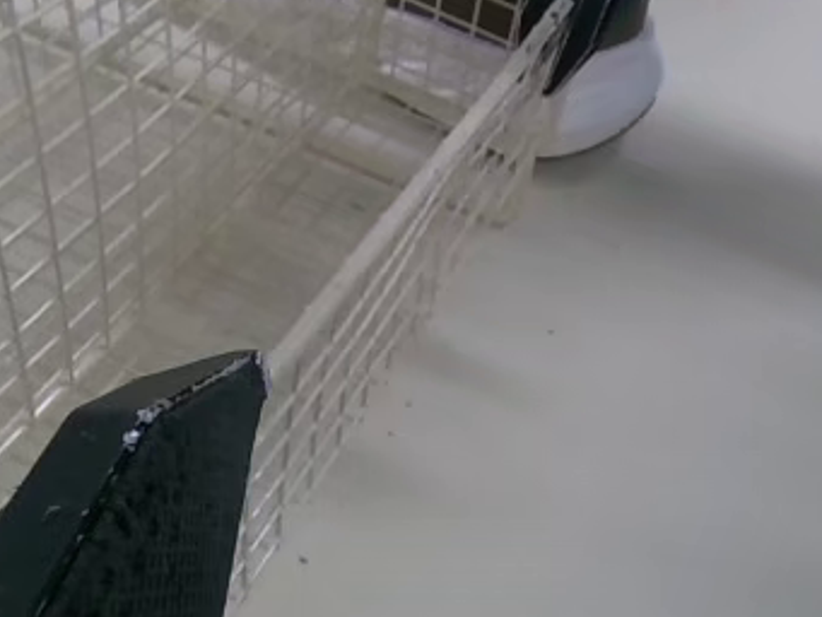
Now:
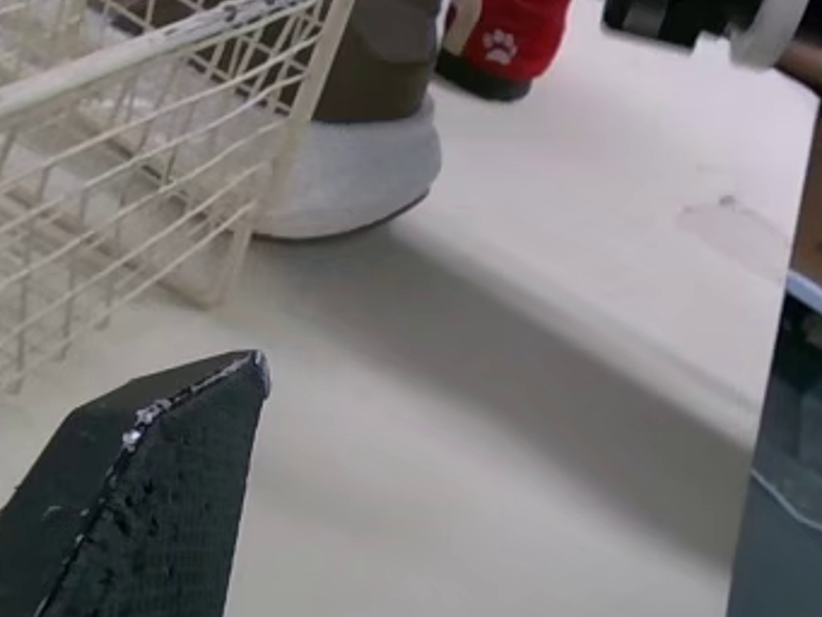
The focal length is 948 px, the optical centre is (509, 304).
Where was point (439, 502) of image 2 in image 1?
[720, 354]
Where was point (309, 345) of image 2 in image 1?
[586, 241]
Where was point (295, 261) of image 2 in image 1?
[565, 174]
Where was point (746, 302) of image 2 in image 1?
out of view
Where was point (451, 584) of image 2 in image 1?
[744, 416]
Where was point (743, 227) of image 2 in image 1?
out of view
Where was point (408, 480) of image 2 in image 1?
[693, 340]
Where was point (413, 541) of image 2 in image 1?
[707, 387]
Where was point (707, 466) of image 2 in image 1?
out of view
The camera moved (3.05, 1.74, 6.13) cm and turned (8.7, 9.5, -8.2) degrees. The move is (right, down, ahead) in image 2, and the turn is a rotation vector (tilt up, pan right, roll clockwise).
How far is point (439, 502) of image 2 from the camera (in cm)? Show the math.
Same point in image 1: (720, 354)
Lens distortion: small
Without the rotation = (720, 354) rotated by (-8.7, -9.5, 8.2) degrees = (543, 516)
Disparity in x = 543 − 439 = 104 px
Pixels from centre = 543 − 509 = 34 px
Depth = (focal length × move right − pixels from centre × move ahead) ÷ disparity = (948 × 3.05 − 34 × 6.13) ÷ 104 = (2891.4 − 208.42) ÷ 104 = 2682.98 ÷ 104 = 25.8 cm
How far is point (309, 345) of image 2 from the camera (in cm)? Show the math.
Same point in image 1: (586, 241)
Lens distortion: small
Without the rotation = (586, 241) rotated by (-8.7, -9.5, 8.2) degrees = (427, 385)
Disparity in x = 427 − 309 = 118 px
Pixels from centre = 427 − 509 = -82 px
Depth = (focal length × move right − pixels from centre × move ahead) ÷ disparity = (948 × 3.05 − (-82) × 6.13) ÷ 118 = (2891.4 − (-502.66)) ÷ 118 = 3394.06 ÷ 118 = 28.8 cm
